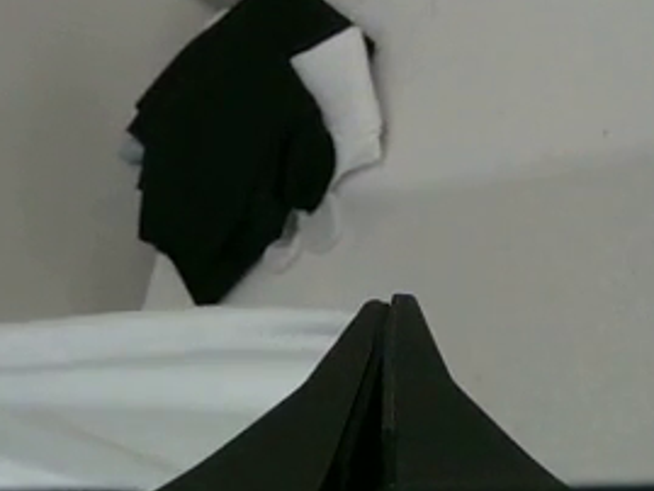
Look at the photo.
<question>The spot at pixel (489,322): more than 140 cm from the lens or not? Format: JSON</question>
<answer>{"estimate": false}</answer>
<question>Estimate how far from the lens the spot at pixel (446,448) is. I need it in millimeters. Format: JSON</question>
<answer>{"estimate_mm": 88}</answer>
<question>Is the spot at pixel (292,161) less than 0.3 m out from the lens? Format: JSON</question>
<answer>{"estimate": false}</answer>
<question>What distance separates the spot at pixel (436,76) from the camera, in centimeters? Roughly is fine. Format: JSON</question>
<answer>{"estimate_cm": 73}</answer>
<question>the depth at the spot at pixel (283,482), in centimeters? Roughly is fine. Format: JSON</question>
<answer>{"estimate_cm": 8}</answer>
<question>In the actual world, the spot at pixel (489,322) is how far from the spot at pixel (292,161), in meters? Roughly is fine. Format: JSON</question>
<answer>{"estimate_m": 0.21}</answer>
